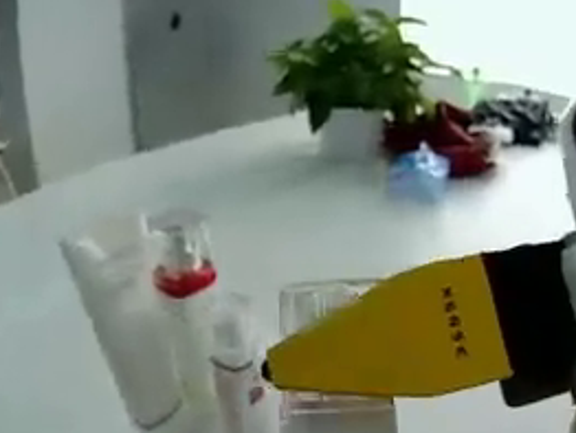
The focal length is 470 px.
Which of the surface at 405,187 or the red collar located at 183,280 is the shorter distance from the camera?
the red collar located at 183,280
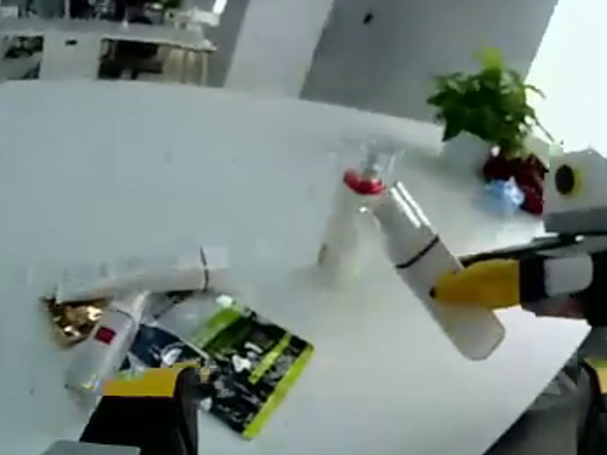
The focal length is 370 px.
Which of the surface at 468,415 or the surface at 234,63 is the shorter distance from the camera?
the surface at 468,415
